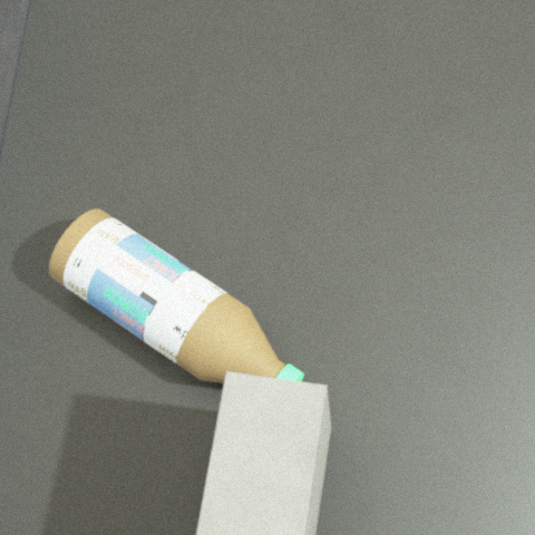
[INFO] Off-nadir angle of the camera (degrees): 19
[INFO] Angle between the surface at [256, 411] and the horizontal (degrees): 0
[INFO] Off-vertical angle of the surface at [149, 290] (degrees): 86
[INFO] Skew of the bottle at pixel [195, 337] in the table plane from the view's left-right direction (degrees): 35
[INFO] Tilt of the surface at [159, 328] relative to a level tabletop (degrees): 40
